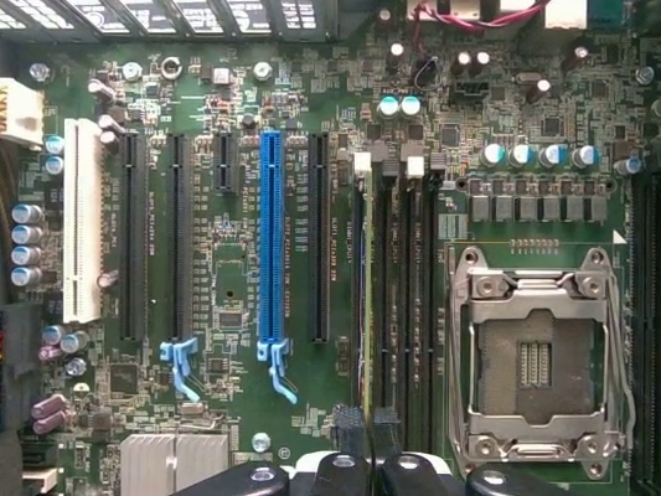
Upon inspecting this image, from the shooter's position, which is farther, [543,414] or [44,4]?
[543,414]

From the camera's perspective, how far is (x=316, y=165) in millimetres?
212

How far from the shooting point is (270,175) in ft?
0.698

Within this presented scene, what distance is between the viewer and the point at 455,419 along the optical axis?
0.216 meters

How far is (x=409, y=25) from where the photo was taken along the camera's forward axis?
212 mm

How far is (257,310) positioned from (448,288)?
3.37 inches

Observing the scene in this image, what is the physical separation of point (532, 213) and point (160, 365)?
0.179 meters

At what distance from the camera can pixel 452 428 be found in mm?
216

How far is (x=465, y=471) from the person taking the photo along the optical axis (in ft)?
0.708

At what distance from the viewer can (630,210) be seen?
21.5cm

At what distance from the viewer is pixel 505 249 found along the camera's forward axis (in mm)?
217

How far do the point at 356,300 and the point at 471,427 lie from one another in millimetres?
75

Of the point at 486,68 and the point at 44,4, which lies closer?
the point at 44,4

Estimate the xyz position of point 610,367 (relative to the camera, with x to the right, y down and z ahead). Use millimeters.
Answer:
(125, 53, 214)

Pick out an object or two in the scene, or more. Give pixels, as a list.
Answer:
- RAM [367, 309]

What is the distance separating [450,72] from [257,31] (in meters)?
0.087

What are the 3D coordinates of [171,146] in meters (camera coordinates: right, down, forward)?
(-0.068, -0.043, 0.209)
